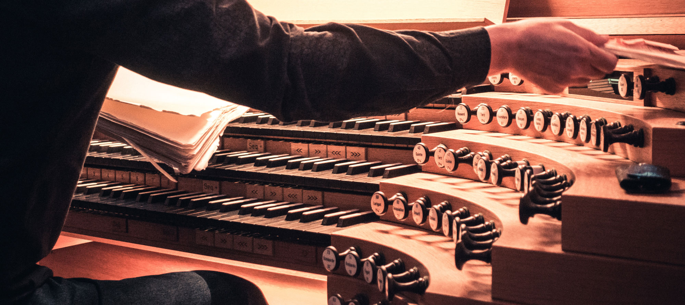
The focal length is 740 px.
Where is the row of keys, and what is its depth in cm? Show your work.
Pixel: (214, 208)
Edges: (74, 196), (374, 218)
Apparent span = √((374 − 74)² + (218 − 196)²) = 301 px
True span ≈ 54.6 cm
Distance = focal length × true span / apparent span = 740 × 54.6 / 301 = 134.2 cm
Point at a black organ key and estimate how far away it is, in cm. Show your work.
Pixel: (236, 204)
Edges: (219, 209), (262, 199)
Apparent span = √((262 − 219)² + (209 − 199)²) = 44 px
True span ≈ 8.0 cm
Distance = focal length × true span / apparent span = 740 × 8.0 / 44 = 134.5 cm
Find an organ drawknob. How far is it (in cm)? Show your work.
Pixel: (652, 86)
Edges: (633, 86), (674, 85)
Apparent span = √((674 − 633)² + (86 − 85)²) = 41 px
True span ≈ 5.5 cm
Distance = focal length × true span / apparent span = 740 × 5.5 / 41 = 99.3 cm
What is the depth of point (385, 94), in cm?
72.9
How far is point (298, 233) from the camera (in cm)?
120.1
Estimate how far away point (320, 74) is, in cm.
71.2
